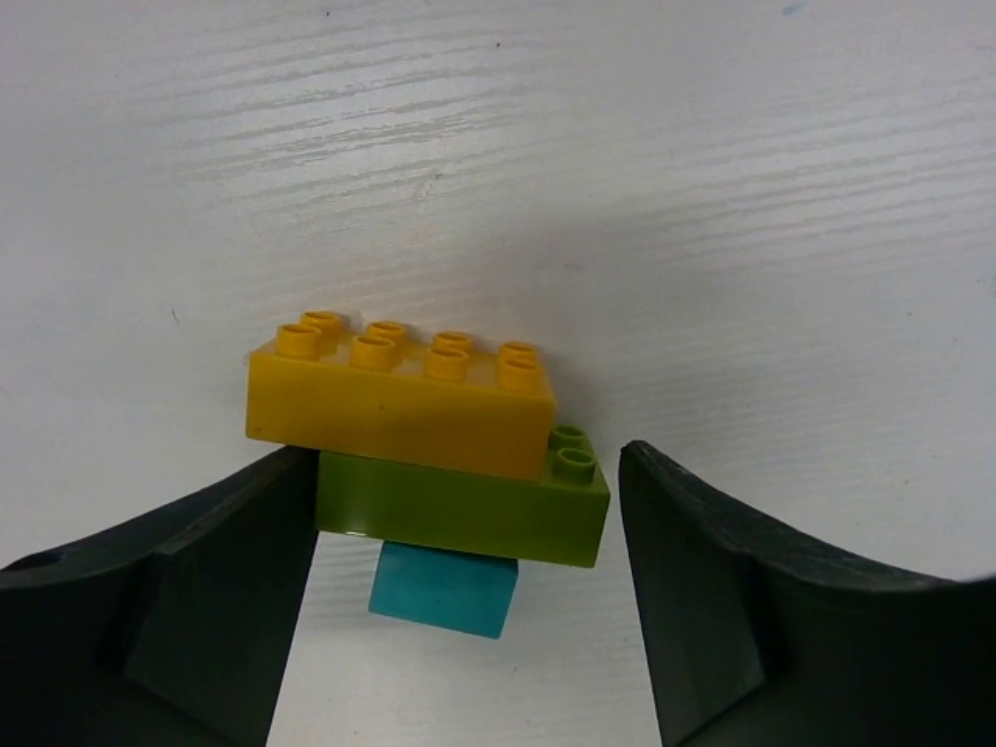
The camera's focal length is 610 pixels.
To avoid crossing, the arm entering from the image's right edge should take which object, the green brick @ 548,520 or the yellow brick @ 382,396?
the green brick
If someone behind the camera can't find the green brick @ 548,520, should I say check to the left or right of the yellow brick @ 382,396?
right
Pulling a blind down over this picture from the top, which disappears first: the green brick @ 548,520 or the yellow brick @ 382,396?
the yellow brick
